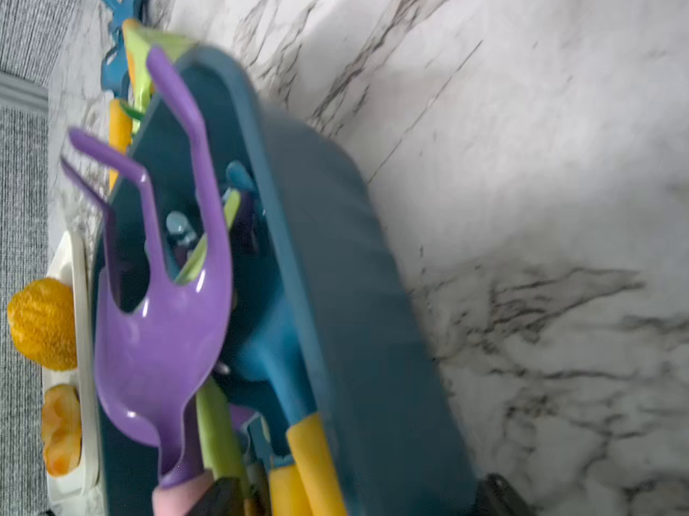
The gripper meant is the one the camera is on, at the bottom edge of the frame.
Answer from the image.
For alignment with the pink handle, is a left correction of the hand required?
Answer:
Yep
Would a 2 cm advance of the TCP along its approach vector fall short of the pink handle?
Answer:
Nope
